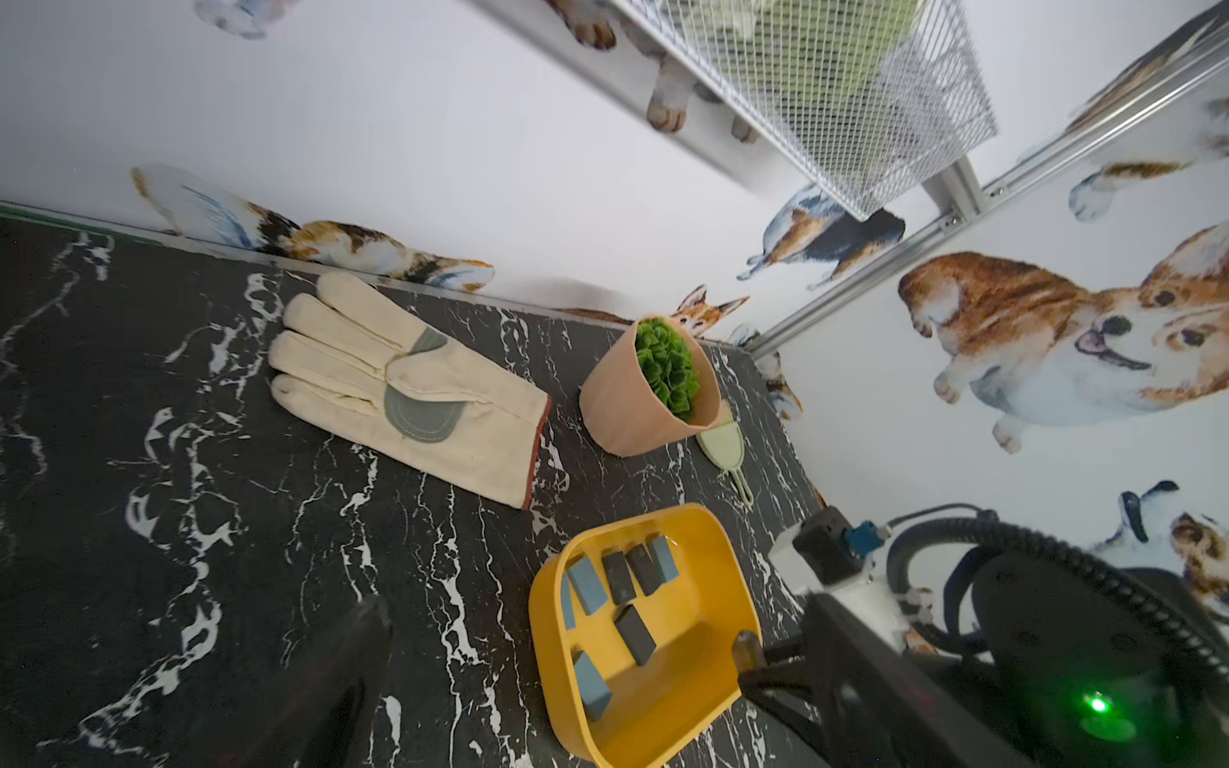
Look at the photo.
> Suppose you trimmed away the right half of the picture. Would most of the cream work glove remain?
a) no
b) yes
b) yes
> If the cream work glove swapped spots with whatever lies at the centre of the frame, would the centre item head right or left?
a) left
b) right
a) left
